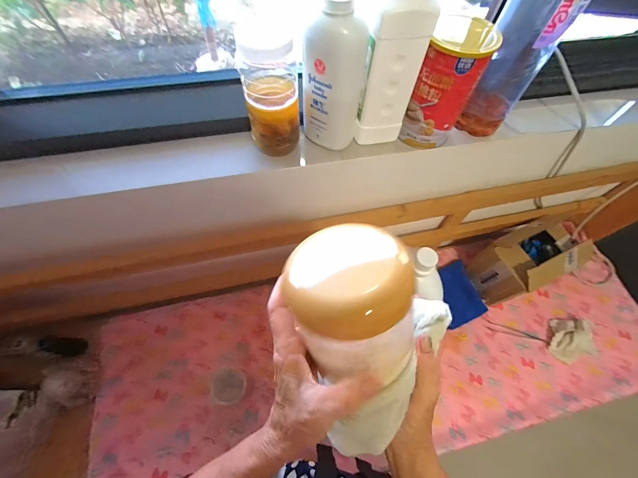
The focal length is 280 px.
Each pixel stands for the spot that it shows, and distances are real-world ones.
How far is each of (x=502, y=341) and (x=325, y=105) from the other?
77.0 cm

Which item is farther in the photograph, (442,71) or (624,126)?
(624,126)

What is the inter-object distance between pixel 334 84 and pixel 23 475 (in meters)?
0.944

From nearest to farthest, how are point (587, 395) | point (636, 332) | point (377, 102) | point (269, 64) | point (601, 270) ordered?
point (269, 64)
point (377, 102)
point (587, 395)
point (636, 332)
point (601, 270)

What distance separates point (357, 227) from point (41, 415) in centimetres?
81.6

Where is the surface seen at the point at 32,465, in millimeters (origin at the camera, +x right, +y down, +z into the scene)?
(-592, 468, 580)

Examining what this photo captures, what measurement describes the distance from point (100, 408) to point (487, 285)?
40.20 inches

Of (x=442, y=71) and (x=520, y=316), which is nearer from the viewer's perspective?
(x=442, y=71)

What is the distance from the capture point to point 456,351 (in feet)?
2.447

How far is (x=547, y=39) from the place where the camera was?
14.52 inches

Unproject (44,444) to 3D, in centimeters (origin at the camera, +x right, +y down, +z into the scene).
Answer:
(-58.3, 43.8, 59.7)

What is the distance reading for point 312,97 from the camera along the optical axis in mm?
413

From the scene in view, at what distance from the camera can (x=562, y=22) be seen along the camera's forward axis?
1.151ft

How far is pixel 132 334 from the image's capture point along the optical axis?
751 millimetres

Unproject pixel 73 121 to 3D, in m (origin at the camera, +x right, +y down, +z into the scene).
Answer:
(-0.501, -0.240, 0.572)

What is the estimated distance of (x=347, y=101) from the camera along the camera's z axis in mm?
403

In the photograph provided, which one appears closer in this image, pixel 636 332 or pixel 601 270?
pixel 636 332

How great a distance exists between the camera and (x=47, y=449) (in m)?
0.600

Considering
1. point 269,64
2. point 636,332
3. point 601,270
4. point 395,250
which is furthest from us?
point 601,270

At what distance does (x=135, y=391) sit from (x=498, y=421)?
0.873m

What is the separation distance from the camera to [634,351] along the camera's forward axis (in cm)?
75.7

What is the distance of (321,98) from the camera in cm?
40.4

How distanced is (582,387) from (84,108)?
1308 millimetres
